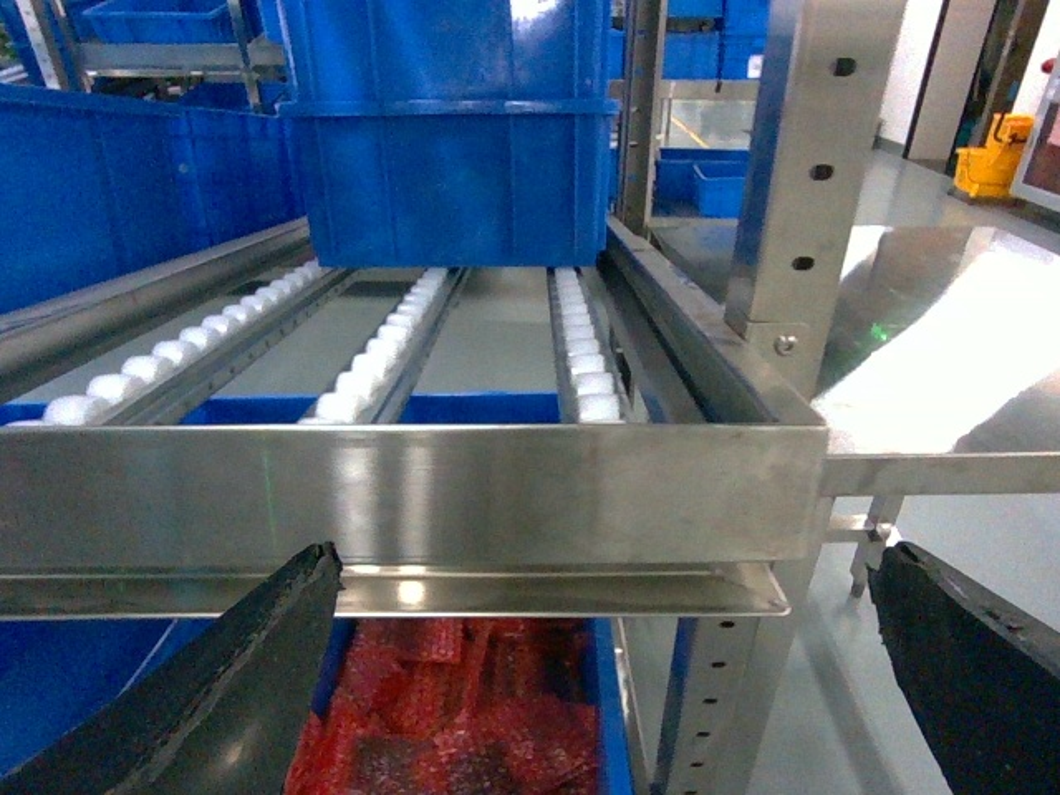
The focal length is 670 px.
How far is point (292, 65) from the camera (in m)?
0.652
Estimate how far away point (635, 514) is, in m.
0.287
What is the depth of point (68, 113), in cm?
55.4
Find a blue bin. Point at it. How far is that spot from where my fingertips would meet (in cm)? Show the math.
Where the fingertips would meet: at (601, 562), depth ≈ 10.1 cm
Blue bin: at (355, 50), depth ≈ 65.3 cm
Forward = object depth - fingertip depth = 65.3 - 10.1 = 55.2 cm
Right of the fingertips ≈ -19.3 cm
Down from the fingertips ≈ -37.9 cm
Total distance = √(forward² + right² + down²) = √(55.2² + (-19.3)² + (-37.9)²) = 69.7 cm
